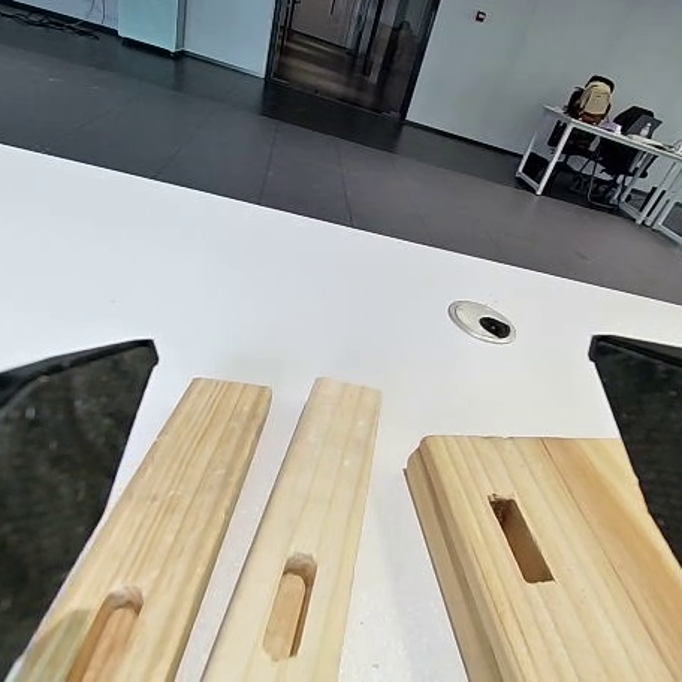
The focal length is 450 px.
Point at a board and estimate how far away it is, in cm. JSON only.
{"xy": [283, 625], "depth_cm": 13.9}
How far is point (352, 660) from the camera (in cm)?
15.3
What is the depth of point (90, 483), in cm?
7.4
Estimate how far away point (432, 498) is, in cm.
20.1
